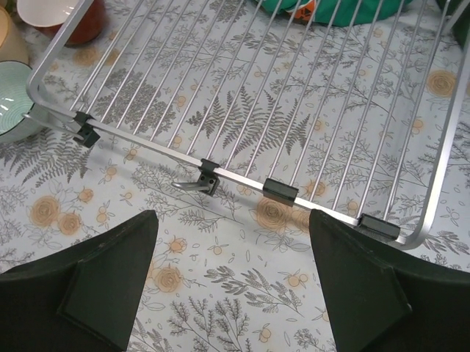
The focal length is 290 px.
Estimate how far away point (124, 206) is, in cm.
35.4
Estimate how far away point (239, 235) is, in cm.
32.8
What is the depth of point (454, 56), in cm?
36.0
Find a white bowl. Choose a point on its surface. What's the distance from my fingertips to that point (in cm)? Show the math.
Where the fingertips would meet: pixel (232, 216), depth ≈ 14.9 cm
White bowl: pixel (17, 127), depth ≈ 34.0 cm
Forward = object depth - fingertip depth = 34.0 - 14.9 = 19.1 cm
Right of the fingertips ≈ -25.9 cm
Down from the fingertips ≈ -8.0 cm
Distance = sqrt(forward^2 + right^2 + down^2) = sqrt(19.1^2 + (-25.9)^2 + (-8.0)^2) = 33.2 cm
